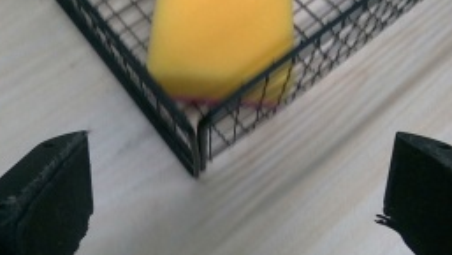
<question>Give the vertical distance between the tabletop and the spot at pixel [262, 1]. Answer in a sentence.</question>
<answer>Its height is 0.036 metres.</answer>
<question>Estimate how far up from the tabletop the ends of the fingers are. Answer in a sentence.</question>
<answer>The drop is 0.085 metres.</answer>
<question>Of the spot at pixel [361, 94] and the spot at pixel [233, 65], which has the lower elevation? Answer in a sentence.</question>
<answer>The spot at pixel [361, 94] is lower.</answer>
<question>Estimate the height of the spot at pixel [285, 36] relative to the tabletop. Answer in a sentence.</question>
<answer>Its height is 0.034 metres.</answer>
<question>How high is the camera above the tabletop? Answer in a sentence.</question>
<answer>The camera is at 0.195 metres.</answer>
